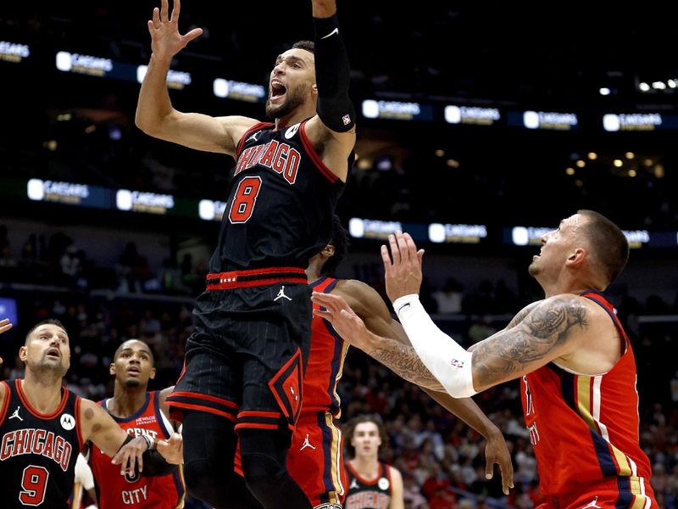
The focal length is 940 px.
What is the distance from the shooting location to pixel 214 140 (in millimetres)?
4574

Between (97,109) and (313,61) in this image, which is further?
(97,109)

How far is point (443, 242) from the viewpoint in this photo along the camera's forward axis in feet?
76.0

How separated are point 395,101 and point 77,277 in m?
9.24

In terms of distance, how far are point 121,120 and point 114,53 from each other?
359 centimetres

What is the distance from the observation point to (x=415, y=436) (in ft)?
54.4

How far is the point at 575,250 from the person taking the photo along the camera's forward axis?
13.7 feet

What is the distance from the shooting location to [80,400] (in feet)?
22.5

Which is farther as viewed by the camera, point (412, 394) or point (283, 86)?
point (412, 394)

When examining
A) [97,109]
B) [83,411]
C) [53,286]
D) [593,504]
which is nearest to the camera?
[593,504]

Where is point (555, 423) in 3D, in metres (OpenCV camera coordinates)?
(0.91, 0.71, 3.96)

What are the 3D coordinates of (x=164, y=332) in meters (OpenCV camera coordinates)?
(-3.26, 1.47, 17.53)

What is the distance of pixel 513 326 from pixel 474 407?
3.15 ft

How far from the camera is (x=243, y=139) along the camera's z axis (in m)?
4.44

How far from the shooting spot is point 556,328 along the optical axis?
378 cm

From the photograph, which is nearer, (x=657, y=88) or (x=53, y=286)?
(x=53, y=286)

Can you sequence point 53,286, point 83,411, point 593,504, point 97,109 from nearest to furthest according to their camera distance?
point 593,504, point 83,411, point 53,286, point 97,109

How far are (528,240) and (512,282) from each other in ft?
7.90

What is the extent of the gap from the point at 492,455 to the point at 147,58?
16.8 m

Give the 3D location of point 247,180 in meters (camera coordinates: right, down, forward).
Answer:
(-0.41, -0.33, 4.14)

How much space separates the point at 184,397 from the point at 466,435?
46.4ft

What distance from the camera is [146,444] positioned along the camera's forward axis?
620 cm

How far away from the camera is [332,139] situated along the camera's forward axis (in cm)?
409
